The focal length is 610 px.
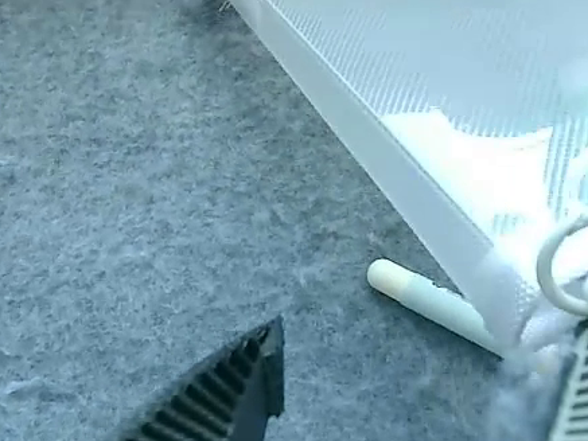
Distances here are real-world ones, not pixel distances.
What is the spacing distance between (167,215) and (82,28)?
100 millimetres

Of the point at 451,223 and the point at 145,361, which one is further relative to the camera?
the point at 145,361

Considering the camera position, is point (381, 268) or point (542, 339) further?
point (381, 268)

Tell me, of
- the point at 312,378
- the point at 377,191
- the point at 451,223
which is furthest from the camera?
the point at 377,191

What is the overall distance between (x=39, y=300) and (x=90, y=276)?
0.063ft

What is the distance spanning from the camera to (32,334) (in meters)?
0.211

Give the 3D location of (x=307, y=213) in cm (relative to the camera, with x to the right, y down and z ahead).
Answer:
(0.5, -0.3, 22.5)

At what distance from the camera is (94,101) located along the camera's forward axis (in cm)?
25.1

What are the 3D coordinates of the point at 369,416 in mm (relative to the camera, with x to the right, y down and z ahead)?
(24, 63, 193)

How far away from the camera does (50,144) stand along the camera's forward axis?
0.799 feet

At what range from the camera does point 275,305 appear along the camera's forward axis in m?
0.210

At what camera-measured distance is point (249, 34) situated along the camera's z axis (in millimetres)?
263

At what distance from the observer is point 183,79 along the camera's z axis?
25.4 centimetres

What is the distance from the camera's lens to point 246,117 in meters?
0.244

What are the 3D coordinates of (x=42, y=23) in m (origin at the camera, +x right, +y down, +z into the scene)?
(-0.109, -0.085, 0.270)

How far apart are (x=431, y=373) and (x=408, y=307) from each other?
23 millimetres

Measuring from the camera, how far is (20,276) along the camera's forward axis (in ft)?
0.721

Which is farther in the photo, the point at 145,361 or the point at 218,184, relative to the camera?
the point at 218,184

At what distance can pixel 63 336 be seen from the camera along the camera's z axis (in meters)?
0.210

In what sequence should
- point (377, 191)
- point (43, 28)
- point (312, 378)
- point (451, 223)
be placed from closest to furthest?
point (451, 223) → point (312, 378) → point (377, 191) → point (43, 28)

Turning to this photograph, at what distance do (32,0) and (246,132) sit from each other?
4.75 inches

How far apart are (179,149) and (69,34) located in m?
0.079

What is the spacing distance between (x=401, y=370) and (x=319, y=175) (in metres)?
0.079
